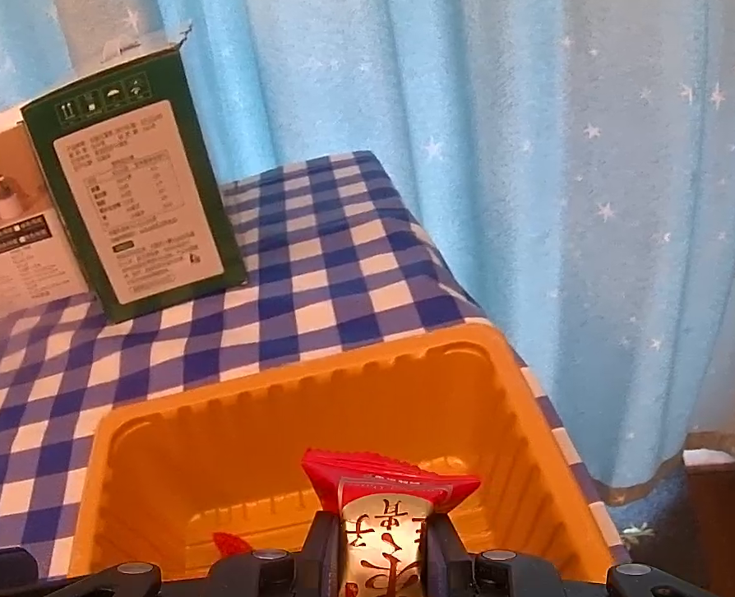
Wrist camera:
(1) Need depth of the white label located at 386,552 from the camera.
Solution: 4.8 inches
(2) i need the depth for the point at 567,333
Solution: 35.5 inches
(3) The point at 600,320 closer than 20 inches to the lens? True or false?
Solution: False
